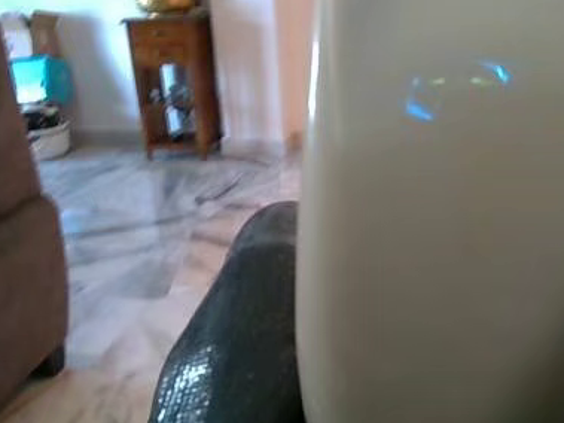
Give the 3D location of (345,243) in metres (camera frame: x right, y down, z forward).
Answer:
(0.006, 0.003, 0.060)

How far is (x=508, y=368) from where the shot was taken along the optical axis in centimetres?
6.0

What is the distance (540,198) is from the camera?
0.173ft

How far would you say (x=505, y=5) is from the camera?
0.049m

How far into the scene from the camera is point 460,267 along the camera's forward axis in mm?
57

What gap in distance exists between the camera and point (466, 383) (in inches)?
2.44

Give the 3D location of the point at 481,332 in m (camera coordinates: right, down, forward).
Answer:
(0.020, 0.012, 0.059)

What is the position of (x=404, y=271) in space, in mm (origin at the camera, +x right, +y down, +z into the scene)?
(12, 6, 58)

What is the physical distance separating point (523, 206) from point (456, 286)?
10 mm

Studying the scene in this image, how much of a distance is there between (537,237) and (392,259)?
0.013 m

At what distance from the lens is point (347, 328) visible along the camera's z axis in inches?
2.47

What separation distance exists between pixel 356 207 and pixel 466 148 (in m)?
0.012

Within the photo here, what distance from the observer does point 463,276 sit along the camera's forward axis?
5.7 cm

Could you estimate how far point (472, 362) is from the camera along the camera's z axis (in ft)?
0.199

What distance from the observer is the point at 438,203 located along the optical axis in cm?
5.5
